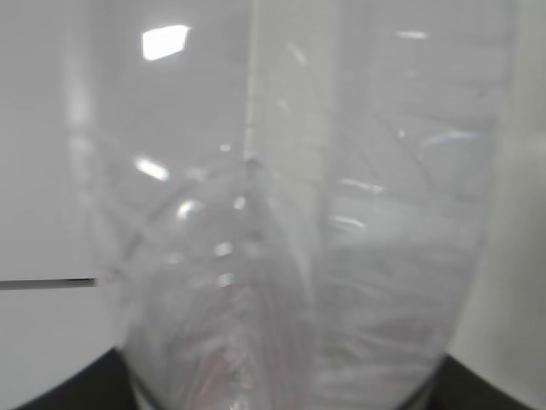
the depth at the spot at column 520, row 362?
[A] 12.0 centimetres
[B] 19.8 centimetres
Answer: [B]
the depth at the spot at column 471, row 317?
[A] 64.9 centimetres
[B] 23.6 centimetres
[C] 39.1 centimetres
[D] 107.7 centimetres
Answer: [B]
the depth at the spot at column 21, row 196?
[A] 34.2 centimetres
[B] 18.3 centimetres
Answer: [A]
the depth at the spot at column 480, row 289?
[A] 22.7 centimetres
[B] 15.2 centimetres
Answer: [A]
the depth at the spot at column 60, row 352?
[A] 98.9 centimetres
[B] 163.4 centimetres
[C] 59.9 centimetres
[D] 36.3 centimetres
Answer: [D]
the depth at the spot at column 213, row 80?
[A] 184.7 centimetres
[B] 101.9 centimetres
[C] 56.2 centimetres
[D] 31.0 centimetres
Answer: [D]
